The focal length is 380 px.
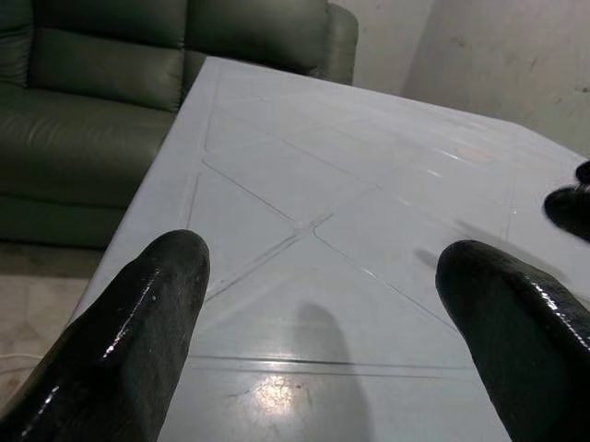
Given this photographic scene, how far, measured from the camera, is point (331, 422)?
12.4 centimetres

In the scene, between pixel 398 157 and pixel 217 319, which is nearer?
pixel 217 319

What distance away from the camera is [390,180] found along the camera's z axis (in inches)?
13.35

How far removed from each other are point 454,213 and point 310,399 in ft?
0.76

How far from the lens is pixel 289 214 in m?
0.24

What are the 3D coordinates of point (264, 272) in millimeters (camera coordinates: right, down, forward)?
(-18, 26, 183)

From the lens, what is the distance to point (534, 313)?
0.07 m

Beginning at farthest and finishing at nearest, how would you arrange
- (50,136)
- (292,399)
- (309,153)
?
(50,136)
(309,153)
(292,399)

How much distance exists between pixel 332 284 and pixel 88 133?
97.2cm

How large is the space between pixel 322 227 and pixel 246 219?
4.8 centimetres

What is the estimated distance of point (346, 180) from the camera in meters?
0.32

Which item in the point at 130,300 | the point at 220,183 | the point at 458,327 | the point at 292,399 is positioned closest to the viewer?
the point at 130,300

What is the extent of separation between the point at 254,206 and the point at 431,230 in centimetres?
12.9

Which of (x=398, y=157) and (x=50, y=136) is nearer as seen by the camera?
(x=398, y=157)

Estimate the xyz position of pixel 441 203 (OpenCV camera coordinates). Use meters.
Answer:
(0.120, -0.013, 0.322)

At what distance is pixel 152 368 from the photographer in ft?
0.22

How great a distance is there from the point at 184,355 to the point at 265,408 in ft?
0.17

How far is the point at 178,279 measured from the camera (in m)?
0.08

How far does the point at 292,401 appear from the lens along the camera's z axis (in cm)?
12.7

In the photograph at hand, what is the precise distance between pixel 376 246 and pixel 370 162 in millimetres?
161

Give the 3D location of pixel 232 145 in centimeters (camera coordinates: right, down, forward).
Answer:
(-6.0, -6.4, 32.1)

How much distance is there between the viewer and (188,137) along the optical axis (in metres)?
0.32

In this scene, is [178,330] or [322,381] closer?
[178,330]
